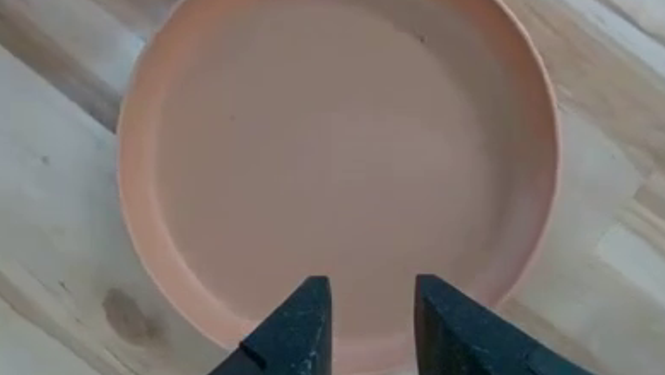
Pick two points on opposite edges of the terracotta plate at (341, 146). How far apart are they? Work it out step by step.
Real size: about 18.8 cm
Edges: (154, 281), (519, 23)
Size in pixels = sqrt((519 - 154)^2 + (281 - 23)^2) = 447 px
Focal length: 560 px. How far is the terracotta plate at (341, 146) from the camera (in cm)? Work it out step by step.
Distance from the camera = focal length * real size / size in pixels = 560 * 18.8 / 447 = 23.6 cm
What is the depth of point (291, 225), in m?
0.25
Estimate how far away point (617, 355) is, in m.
0.24
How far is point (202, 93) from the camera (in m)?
0.26
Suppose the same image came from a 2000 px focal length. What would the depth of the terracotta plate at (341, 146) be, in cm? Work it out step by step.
Distance from the camera = focal length * real size / size in pixels = 2000 * 18.8 / 447 = 84.1 cm
